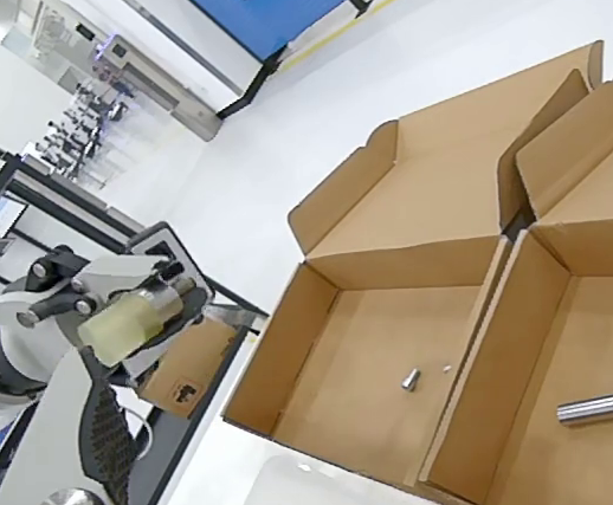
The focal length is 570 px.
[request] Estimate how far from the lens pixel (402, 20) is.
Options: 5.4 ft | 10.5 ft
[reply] 10.5 ft
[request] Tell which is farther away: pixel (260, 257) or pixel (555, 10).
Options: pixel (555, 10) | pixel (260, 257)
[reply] pixel (260, 257)
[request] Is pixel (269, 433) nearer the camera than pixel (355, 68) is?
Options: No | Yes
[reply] Yes
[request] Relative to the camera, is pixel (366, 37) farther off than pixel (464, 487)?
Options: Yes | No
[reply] Yes
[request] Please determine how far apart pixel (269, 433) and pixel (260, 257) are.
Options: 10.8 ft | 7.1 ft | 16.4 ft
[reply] 7.1 ft
